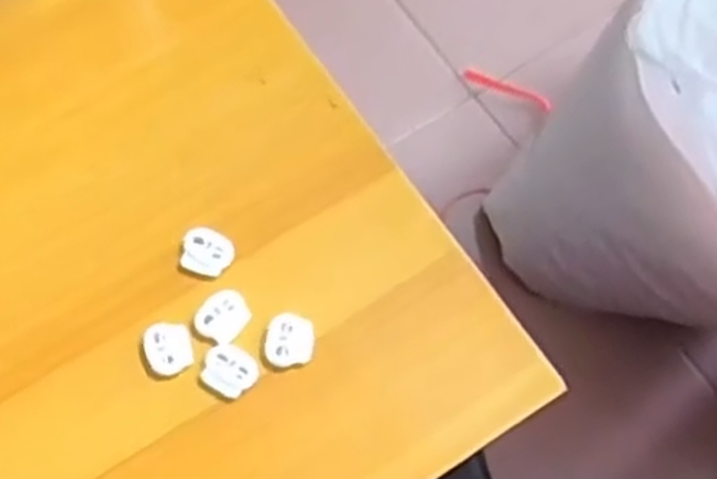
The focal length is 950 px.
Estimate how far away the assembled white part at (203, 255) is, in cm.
40.8
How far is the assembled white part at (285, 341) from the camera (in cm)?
39.4
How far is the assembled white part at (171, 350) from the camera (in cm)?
39.4
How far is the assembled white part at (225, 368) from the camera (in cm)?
39.2
